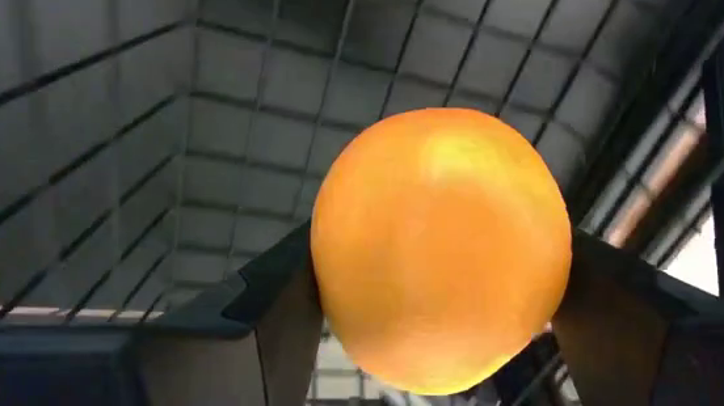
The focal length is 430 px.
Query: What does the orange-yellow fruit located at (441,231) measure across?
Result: 2.0 inches
